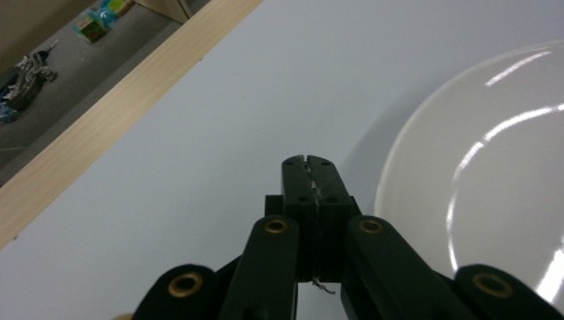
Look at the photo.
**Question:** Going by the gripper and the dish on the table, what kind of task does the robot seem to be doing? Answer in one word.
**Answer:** Manipulation

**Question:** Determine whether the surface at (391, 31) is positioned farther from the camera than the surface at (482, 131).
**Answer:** yes

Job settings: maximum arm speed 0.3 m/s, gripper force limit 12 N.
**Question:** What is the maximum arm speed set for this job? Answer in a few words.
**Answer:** 0.3 m/s

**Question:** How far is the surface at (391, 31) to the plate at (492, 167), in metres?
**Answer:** 0.120 m

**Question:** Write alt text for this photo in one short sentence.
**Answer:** A closed black gripper hovers over a white table beside a shiny, pale round dish.

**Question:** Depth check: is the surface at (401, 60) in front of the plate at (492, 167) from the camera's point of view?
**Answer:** no

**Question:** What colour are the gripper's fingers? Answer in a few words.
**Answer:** Black

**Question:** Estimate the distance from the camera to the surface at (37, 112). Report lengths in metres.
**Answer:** 1.407 m

